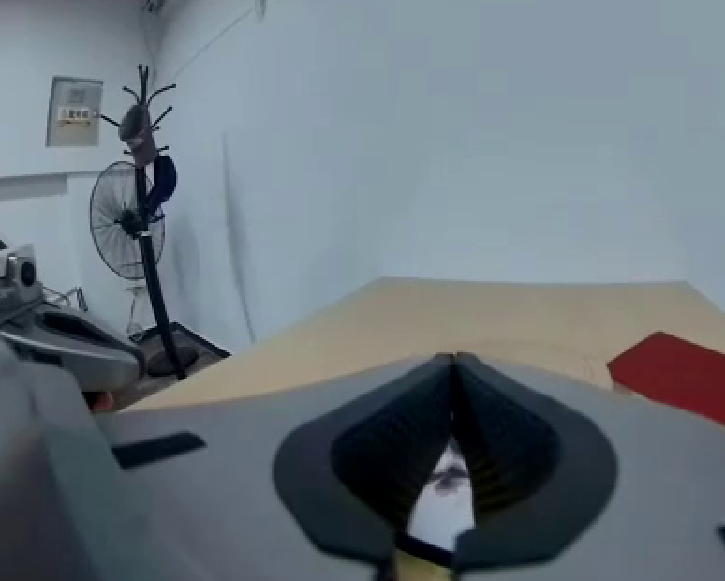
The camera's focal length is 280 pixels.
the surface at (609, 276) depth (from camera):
58.7 centimetres
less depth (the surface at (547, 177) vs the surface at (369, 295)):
the surface at (547, 177)
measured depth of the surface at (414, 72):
71.9 centimetres
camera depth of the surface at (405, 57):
71.9 centimetres
